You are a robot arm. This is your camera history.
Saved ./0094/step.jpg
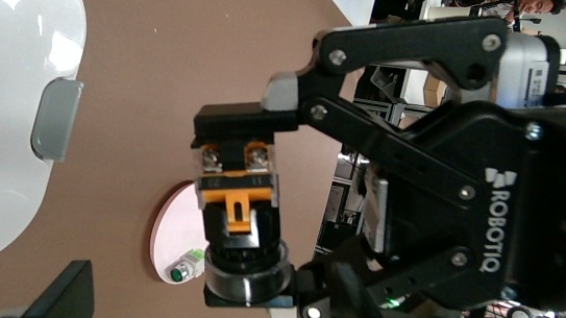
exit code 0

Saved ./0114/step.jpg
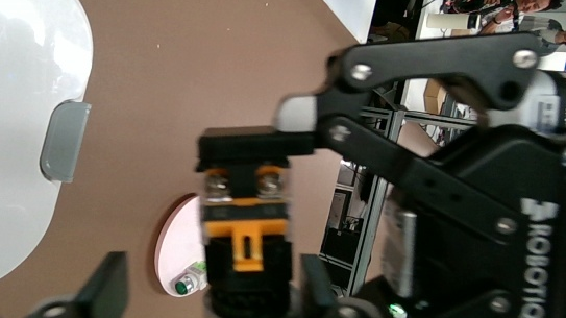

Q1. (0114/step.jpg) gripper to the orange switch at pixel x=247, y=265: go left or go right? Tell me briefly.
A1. Right.

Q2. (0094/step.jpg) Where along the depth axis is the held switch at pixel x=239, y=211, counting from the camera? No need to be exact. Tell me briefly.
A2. 17 centimeters or so.

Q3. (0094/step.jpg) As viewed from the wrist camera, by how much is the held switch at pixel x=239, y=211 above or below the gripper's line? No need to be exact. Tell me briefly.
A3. Target offset 3 centimeters up.

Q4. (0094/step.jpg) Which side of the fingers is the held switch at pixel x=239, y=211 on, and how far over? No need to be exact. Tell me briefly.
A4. Close to 1 centimeter to the right.

